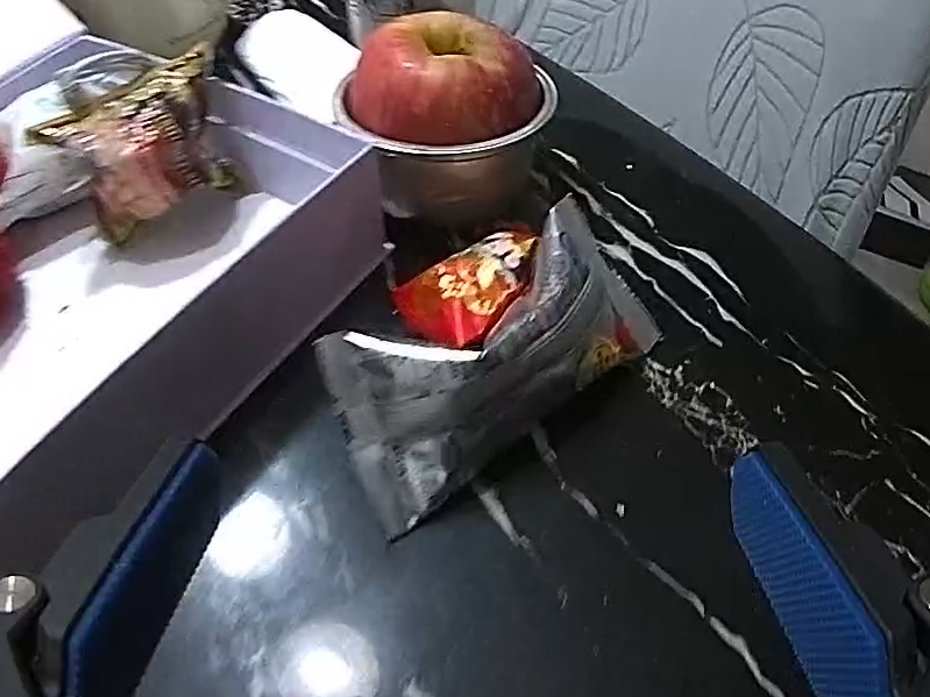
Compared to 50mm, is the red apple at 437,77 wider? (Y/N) Y.
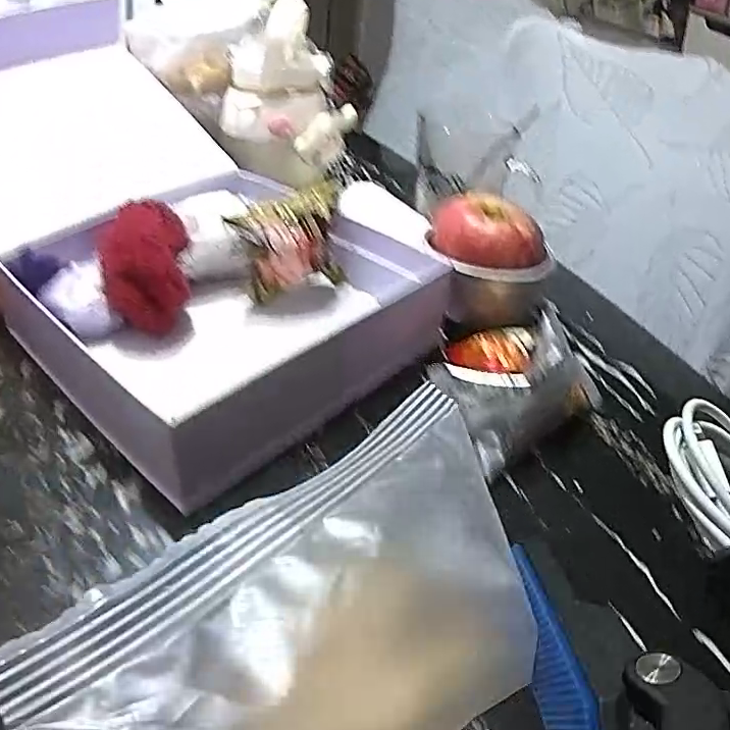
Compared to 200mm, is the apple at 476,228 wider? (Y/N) N.
